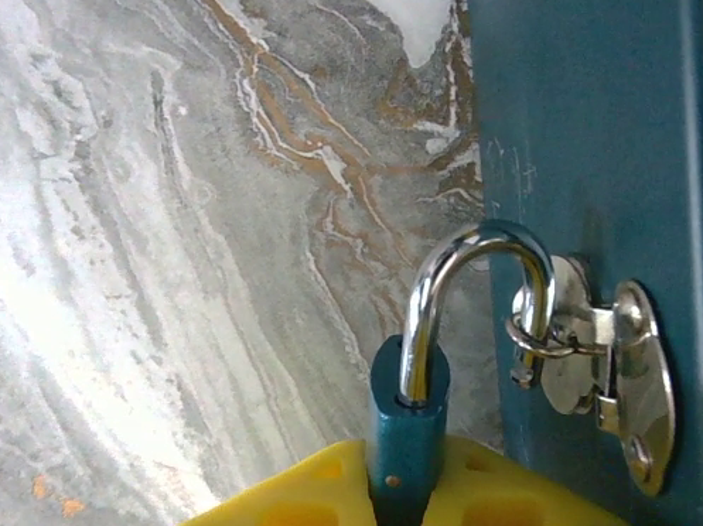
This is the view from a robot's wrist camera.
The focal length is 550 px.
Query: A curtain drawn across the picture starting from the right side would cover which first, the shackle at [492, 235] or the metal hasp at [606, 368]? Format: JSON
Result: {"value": "the metal hasp"}
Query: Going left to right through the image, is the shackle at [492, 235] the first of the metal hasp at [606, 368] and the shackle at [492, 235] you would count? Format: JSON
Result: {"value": "yes"}
